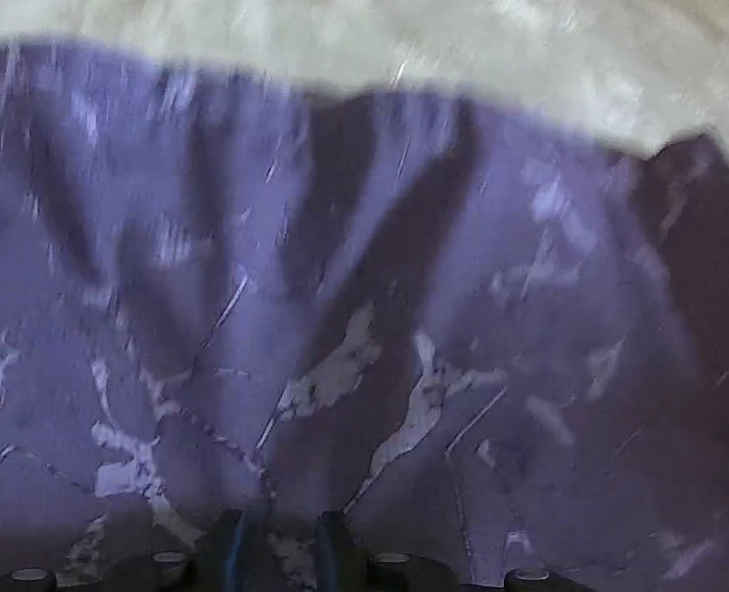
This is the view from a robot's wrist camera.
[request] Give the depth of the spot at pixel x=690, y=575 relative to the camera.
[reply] 14.2 cm
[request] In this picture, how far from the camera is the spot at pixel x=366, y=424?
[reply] 14.9 cm
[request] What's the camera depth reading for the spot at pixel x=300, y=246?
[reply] 17.5 cm
